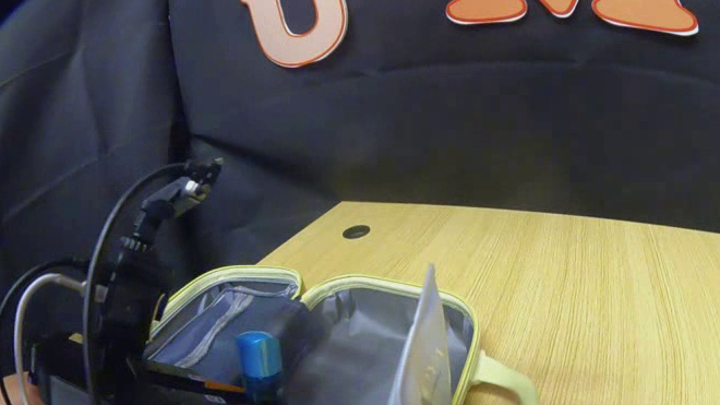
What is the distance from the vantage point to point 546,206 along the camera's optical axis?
56.4 cm

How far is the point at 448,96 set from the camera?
54.3 centimetres

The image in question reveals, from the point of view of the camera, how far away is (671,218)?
16.66 inches

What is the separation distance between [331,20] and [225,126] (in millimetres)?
437

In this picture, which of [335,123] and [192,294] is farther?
[335,123]

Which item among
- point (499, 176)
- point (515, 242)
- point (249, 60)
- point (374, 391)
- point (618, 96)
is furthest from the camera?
point (249, 60)

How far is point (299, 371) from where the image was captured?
1.107ft

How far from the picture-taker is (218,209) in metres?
0.94

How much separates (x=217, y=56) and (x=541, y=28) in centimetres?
71.7

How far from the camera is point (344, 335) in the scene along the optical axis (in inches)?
15.64

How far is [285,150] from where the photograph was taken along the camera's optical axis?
0.81 meters

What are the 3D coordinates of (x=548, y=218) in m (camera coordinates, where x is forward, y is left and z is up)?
(0.568, -0.335, -0.022)

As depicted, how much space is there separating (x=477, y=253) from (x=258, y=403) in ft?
1.34

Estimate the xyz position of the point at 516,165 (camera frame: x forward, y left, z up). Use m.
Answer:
(0.550, -0.258, 0.080)

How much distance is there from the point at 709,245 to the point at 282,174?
925 mm

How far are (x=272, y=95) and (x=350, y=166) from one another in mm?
258

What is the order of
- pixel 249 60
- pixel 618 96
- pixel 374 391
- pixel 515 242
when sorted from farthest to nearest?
pixel 249 60, pixel 515 242, pixel 618 96, pixel 374 391

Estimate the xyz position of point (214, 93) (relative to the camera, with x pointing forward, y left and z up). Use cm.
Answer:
(82.1, 38.4, 33.6)

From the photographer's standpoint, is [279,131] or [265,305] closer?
[265,305]

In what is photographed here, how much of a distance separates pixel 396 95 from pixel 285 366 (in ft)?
1.65

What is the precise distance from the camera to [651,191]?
426 millimetres

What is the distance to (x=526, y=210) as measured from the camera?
0.59 meters
